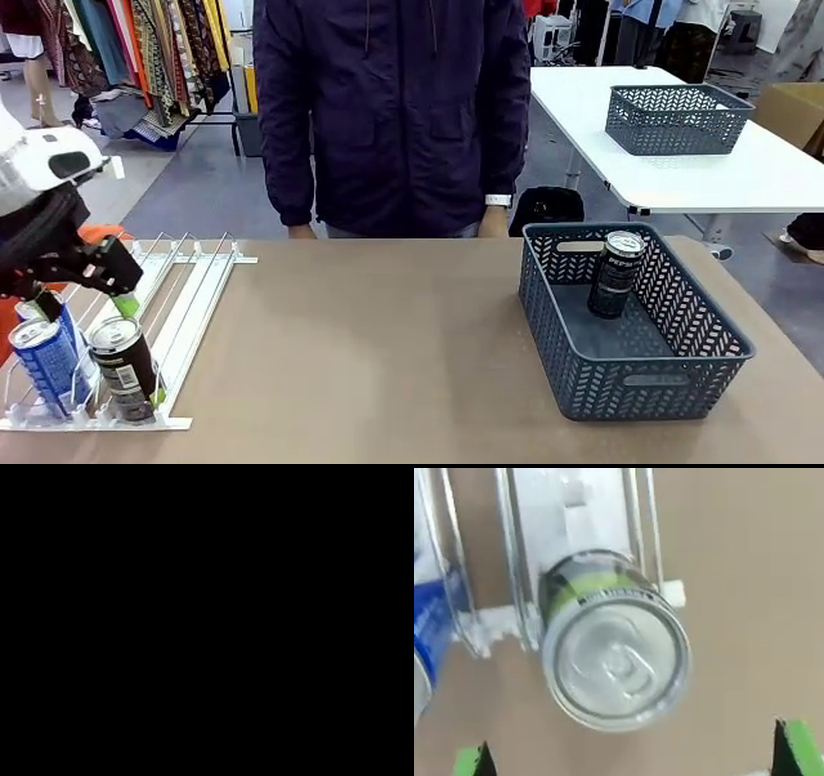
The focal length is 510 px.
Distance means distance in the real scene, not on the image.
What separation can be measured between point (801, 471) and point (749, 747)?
21.3cm

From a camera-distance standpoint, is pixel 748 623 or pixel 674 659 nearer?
pixel 674 659

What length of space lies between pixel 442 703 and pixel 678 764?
18.1 cm

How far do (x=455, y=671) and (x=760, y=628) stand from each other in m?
0.216

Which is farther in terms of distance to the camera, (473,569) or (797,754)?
(473,569)

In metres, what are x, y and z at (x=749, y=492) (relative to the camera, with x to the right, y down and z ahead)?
(0.088, -0.086, 0.329)

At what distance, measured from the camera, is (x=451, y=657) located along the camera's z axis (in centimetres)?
32.9

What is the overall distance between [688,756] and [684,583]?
13.6 cm

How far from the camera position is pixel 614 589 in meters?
0.184

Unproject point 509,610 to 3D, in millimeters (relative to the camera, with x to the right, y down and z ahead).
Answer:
(-70, -7, 321)

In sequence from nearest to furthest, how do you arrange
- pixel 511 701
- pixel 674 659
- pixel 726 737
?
1. pixel 674 659
2. pixel 511 701
3. pixel 726 737

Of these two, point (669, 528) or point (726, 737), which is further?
point (726, 737)

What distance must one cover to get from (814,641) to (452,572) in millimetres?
265

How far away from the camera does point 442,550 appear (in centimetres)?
30.3

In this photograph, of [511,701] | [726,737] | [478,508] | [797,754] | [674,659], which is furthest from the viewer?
[726,737]

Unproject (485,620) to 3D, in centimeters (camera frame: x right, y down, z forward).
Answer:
(-8.5, -0.1, 32.1)

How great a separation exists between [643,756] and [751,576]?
0.154 meters

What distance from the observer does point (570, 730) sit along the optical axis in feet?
1.178

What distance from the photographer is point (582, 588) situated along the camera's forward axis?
0.191m

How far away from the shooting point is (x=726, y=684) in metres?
0.369

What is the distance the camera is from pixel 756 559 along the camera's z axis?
34.4 cm

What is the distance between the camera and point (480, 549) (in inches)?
12.12

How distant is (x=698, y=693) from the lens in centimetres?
36.7
